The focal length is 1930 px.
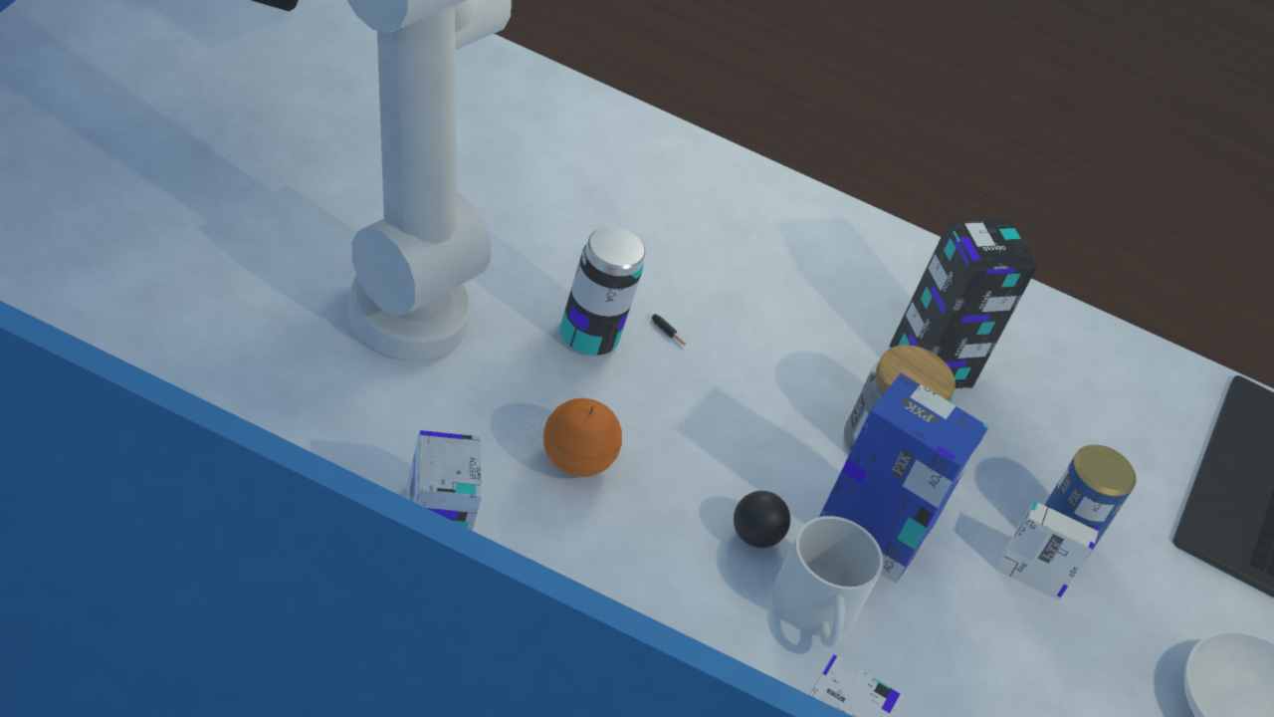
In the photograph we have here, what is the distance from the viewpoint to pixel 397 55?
1781 mm

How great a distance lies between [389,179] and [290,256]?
0.730 feet

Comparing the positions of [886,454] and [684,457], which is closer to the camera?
[886,454]

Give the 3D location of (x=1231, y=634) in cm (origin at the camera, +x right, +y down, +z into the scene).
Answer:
(59.5, 27.6, 193.2)

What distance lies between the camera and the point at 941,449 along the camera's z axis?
5.928 feet

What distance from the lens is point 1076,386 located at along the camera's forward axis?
219.0 centimetres

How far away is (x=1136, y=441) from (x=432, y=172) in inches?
33.56

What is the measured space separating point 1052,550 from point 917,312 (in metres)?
0.317

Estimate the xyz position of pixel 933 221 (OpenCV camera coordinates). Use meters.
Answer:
(0.524, -0.242, 3.416)

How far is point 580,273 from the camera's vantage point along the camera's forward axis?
1.978 meters

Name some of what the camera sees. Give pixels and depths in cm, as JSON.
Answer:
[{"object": "mug", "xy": [836, 564], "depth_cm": 190.7}, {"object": "box", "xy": [447, 475], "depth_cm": 177.5}]

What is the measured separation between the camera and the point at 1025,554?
6.373 feet

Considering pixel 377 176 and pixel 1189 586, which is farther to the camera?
pixel 377 176

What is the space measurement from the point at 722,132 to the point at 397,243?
5.367 feet

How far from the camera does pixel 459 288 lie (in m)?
2.017

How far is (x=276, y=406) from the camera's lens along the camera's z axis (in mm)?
1897

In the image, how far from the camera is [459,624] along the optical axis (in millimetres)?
1277

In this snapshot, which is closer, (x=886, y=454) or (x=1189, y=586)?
(x=886, y=454)
